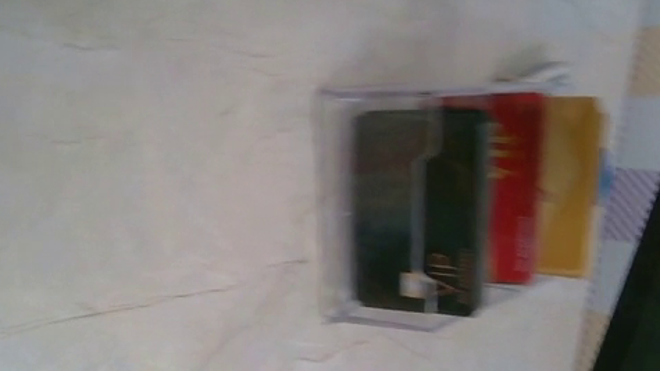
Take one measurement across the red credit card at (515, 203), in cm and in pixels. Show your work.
Actual span ≈ 8.8 cm
Edges: (515, 282), (517, 93)
Span in the image = √((517 − 515)² + (282 − 93)²) = 189 px
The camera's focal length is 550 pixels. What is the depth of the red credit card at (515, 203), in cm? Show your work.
Distance = focal length × actual span / span in the image = 550 × 8.8 / 189 = 25.6 cm
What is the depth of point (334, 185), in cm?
24.8
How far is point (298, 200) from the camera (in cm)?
23.2
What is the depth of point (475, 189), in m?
0.224
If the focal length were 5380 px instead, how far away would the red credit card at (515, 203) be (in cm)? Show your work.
Distance = focal length × actual span / span in the image = 5380 × 8.8 / 189 = 250.5 cm
